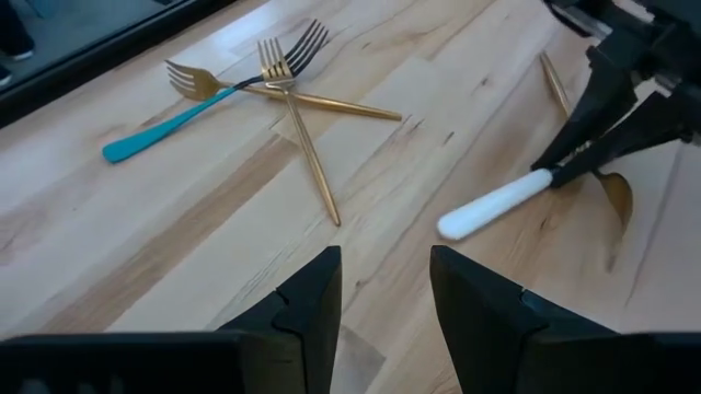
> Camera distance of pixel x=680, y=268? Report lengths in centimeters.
19.9
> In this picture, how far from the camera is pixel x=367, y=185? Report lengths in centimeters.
24.5
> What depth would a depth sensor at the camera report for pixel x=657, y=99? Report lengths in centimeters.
19.2
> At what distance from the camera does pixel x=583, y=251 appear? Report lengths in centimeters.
20.8
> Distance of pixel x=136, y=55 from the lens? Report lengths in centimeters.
35.5
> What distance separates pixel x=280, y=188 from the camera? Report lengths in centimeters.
24.7
